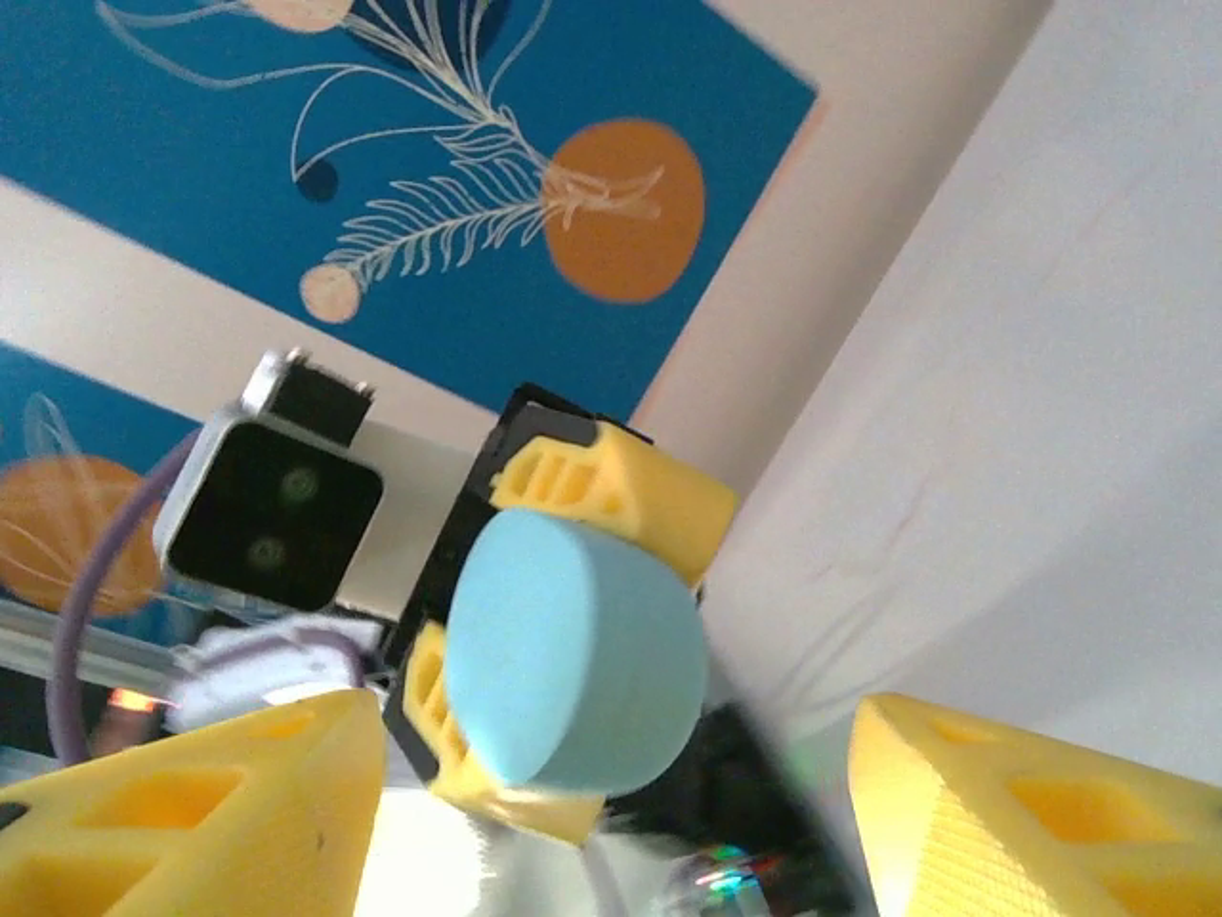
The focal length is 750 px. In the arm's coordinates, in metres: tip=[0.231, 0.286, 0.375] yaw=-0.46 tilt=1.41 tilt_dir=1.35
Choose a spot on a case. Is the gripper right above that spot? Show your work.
Case: at (573, 652)
Spot straight below the gripper: right of the picture
Error right in the picture ≈ -0.013 m
Error up in the picture ≈ 0.017 m
Picture right, in the arm's axes = (cos(yaw), sin(yaw)) = (cos(-0.46), sin(-0.46)) = (0.896, -0.444)
Picture up, in the arm's axes = (-sin(yaw), cos(yaw)) = (0.444, 0.896)
Move = error right × picture right + error up × picture up = -0.013 × (0.896, -0.444) + 0.017 × (0.444, 0.896) = (-0.004, 0.021) m
Target = tip + move = (0.231, 0.286) + (-0.004, 0.021) = (0.227, 0.307) m
Distance to move = √((-0.004)² + 0.021²) = 0.021 m
Lined up (within 0.02 m)? 0.021 ≥ 0.02, so no
